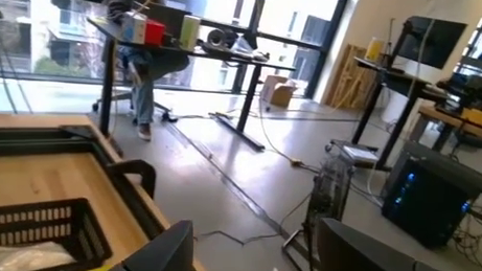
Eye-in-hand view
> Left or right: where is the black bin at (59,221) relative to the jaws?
Should be left.
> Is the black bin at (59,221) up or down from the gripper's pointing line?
It's down in the gripper's frame.
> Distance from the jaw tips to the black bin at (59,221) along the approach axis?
26.8 centimetres along the approach axis.
